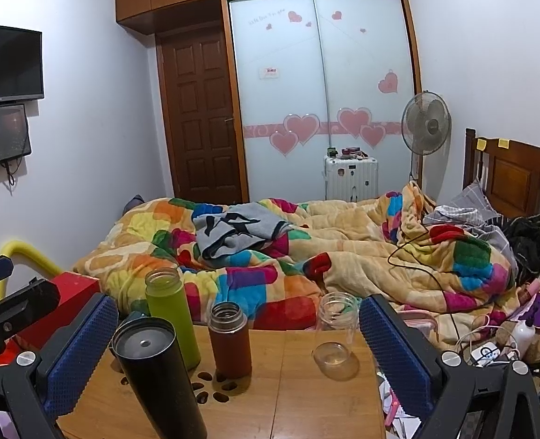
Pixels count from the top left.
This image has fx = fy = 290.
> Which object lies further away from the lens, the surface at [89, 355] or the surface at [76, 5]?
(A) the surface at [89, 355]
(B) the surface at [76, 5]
(B) the surface at [76, 5]
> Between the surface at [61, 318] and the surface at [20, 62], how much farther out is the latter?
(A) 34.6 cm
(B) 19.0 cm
(A) 34.6 cm
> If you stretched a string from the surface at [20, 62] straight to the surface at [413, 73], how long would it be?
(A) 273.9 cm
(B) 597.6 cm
(A) 273.9 cm
